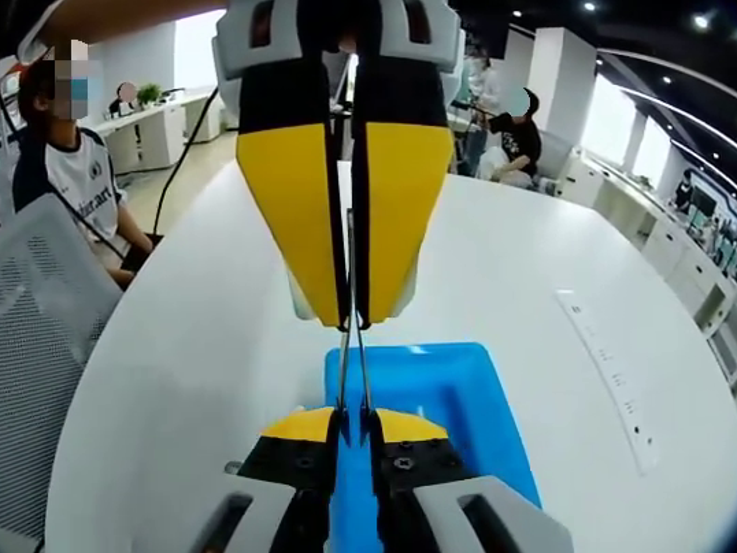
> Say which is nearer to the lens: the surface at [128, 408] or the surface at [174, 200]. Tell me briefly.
I'd say the surface at [128, 408].
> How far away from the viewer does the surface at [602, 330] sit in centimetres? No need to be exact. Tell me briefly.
About 31 cm.
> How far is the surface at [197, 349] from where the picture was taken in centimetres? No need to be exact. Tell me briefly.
22 cm, roughly.
